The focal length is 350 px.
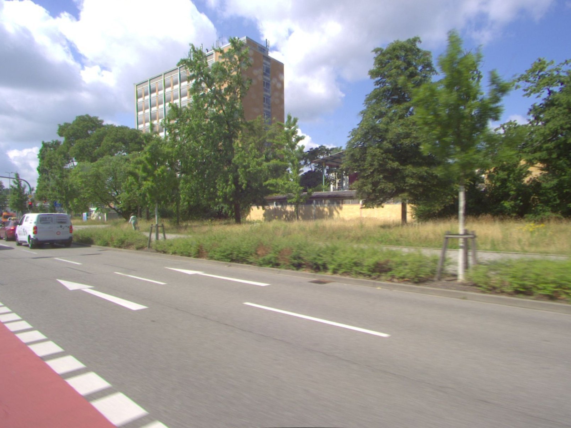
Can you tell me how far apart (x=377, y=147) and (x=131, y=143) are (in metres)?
61.4

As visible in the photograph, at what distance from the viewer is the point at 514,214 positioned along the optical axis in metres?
22.3

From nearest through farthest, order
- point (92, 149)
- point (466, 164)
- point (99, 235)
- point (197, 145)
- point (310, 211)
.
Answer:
point (466, 164)
point (99, 235)
point (197, 145)
point (310, 211)
point (92, 149)

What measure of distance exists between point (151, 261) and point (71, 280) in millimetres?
4145

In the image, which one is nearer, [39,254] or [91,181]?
[39,254]

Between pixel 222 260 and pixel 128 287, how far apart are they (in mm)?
4249

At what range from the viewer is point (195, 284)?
8.62m

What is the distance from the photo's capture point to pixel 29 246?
20.0 m

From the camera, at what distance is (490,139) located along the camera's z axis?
6915mm

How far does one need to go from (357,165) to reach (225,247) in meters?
12.2

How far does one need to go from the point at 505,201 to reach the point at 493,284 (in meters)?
20.1

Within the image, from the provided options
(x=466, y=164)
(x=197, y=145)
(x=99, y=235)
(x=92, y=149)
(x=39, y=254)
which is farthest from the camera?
(x=92, y=149)

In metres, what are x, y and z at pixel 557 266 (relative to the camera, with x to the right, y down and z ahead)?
(5.26, 0.98, 6.52)

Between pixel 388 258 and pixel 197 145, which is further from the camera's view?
pixel 197 145

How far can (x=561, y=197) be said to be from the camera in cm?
2352

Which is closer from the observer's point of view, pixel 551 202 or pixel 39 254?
pixel 39 254

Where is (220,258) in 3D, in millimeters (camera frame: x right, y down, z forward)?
(-2287, 1516, 12534)

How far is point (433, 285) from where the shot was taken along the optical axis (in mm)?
7572

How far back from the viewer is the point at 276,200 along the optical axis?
39.2m

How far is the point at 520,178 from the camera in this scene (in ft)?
70.6

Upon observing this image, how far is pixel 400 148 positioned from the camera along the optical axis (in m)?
20.6

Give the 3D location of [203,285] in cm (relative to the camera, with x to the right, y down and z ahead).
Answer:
(-194, 164, 837)

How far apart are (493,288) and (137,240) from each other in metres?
16.6
